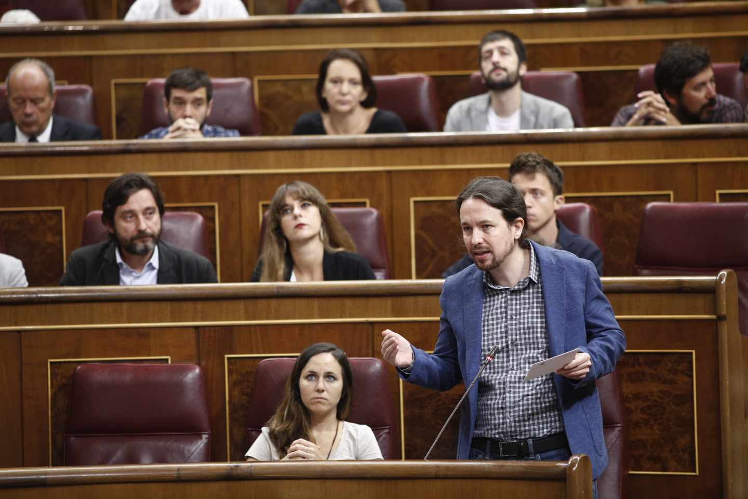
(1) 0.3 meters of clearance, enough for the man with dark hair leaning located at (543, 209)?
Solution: nope
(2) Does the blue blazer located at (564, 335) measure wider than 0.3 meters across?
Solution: yep
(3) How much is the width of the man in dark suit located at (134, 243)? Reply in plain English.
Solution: Maybe 0.41 meters.
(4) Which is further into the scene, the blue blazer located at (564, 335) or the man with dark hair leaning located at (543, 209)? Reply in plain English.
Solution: The farther one is the man with dark hair leaning.
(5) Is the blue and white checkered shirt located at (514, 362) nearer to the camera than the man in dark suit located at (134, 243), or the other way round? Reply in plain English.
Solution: The nearer one is the blue and white checkered shirt.
